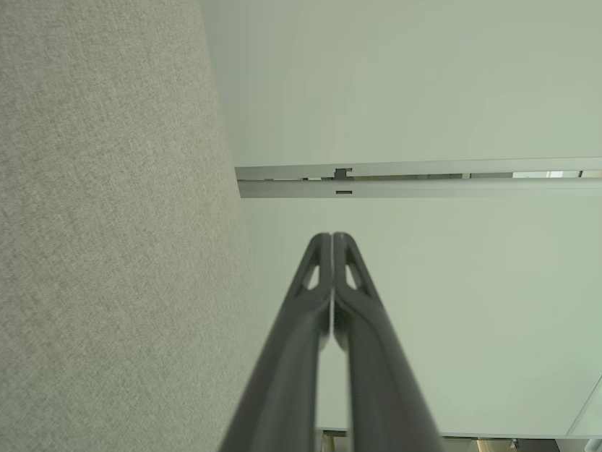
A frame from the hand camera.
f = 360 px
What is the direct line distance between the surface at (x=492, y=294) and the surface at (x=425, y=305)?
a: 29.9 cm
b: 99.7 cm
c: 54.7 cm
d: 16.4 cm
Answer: d
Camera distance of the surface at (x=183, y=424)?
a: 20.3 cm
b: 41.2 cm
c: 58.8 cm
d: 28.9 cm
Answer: d
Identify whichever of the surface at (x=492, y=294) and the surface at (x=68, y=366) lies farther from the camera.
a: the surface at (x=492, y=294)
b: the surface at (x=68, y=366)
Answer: a
